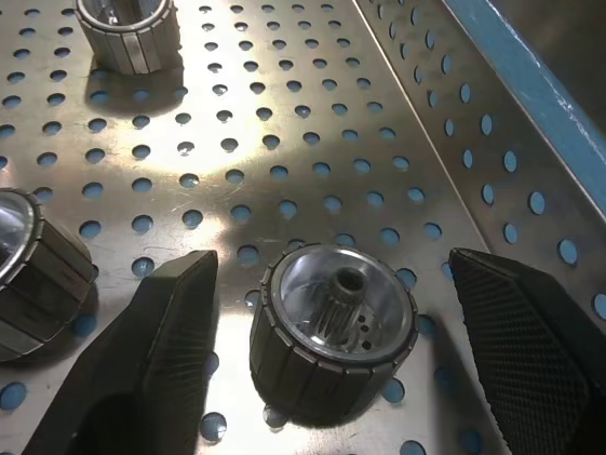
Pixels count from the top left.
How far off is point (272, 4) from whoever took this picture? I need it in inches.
I'd estimate 7.8 inches.

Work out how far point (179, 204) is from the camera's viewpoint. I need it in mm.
Its depth is about 129 millimetres.

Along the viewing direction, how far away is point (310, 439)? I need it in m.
0.097 metres or so.

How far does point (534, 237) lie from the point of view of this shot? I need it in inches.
It's 4.7 inches away.

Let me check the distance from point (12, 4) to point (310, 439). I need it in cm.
Straight line: 20.9 centimetres.

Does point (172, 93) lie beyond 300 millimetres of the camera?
No.

